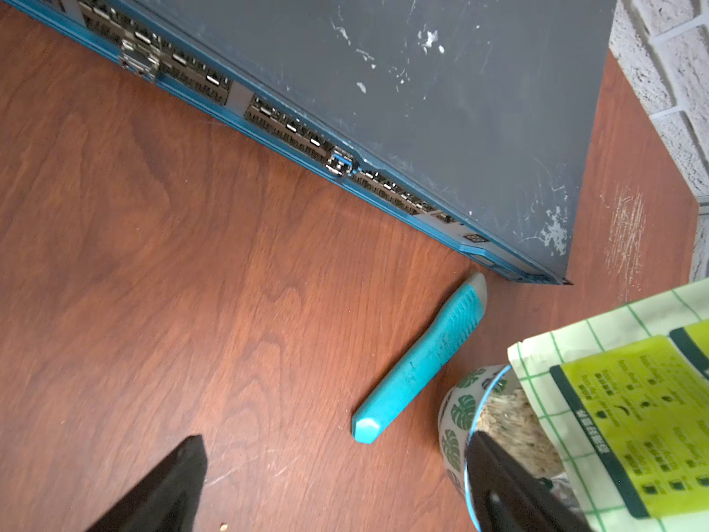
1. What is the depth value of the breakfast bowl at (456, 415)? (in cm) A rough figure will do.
21 cm
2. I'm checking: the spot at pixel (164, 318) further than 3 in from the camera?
yes
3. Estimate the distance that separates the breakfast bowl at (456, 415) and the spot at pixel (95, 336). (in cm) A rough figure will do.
22 cm
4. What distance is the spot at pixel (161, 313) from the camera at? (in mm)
145 mm
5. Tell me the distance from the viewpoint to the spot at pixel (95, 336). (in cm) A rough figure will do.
13 cm
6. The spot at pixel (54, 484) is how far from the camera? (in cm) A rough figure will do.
12 cm
